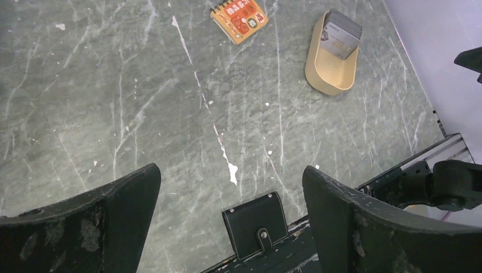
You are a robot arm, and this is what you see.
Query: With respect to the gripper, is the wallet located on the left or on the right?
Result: right
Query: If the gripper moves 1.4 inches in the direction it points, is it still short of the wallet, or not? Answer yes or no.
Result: Yes
